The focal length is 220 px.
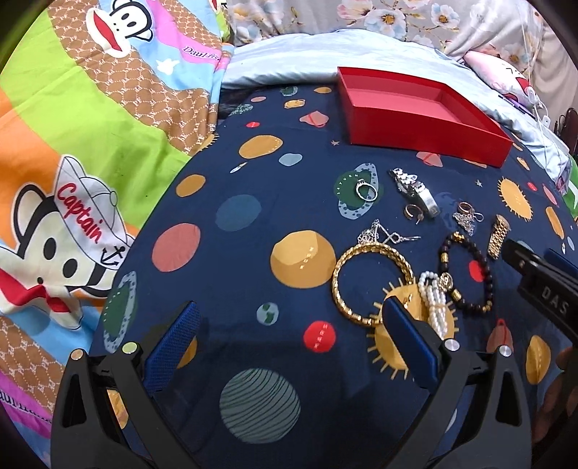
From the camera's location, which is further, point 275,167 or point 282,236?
point 275,167

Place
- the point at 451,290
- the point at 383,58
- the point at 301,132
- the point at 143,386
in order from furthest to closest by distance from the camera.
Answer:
the point at 383,58 > the point at 301,132 > the point at 451,290 > the point at 143,386

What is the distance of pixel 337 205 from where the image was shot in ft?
0.596

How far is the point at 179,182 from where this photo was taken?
22.5 centimetres

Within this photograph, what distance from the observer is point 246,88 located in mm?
393

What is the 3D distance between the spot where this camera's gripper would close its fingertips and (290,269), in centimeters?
2.3

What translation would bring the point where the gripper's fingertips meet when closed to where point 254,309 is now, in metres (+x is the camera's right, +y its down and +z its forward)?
(-0.022, 0.013, 0.005)

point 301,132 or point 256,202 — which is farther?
point 301,132

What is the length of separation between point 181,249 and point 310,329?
119 millimetres

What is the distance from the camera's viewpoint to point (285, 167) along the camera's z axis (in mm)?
218

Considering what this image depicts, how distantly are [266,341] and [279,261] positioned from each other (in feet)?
0.185

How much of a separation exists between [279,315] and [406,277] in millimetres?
91

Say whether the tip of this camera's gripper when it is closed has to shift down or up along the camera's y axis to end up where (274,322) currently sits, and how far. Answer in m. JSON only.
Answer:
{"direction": "down", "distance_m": 0.020}

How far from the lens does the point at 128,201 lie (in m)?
0.232

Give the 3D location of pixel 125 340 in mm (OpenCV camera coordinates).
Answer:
(-126, 82, 122)

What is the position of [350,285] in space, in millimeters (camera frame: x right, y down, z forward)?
(40, 33, 140)

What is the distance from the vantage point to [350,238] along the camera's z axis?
0.530ft

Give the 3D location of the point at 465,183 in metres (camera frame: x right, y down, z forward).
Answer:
(0.199, -0.058, 0.187)

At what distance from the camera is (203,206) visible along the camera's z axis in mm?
196

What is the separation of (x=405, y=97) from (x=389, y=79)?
0.049 m

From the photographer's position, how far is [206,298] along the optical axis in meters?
0.142

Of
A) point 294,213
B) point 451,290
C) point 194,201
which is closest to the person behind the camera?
point 451,290

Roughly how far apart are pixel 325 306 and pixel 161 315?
0.116 m

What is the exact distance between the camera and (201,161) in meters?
0.245

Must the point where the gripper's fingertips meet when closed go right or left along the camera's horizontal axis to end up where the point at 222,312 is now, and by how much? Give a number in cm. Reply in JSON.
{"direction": "left", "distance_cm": 4.4}

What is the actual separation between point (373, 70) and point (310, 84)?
0.451 ft

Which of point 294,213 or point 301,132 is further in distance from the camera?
point 301,132
